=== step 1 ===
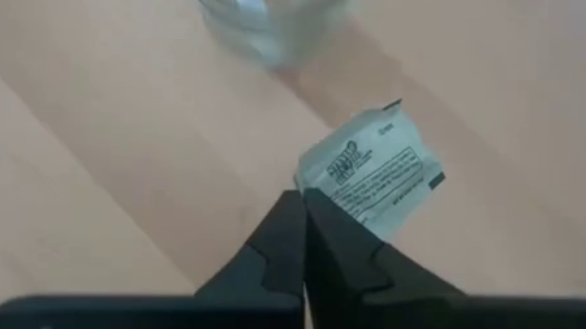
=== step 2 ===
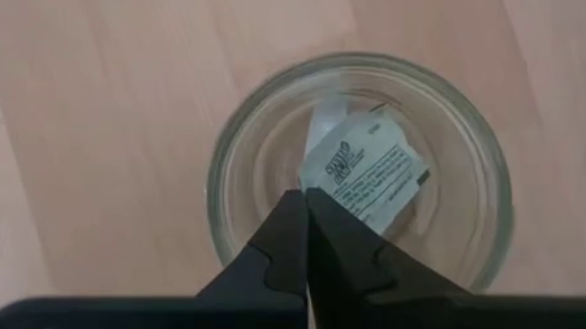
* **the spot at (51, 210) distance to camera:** 0.154 meters
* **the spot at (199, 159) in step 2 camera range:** 0.150 meters
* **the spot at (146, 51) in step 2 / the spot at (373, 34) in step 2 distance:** 0.080 meters
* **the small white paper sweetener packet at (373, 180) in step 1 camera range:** 0.121 meters
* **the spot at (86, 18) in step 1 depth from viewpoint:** 0.205 meters
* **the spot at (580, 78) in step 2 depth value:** 0.142 meters
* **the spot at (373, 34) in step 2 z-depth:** 0.144 meters
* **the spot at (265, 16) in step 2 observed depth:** 0.146 meters
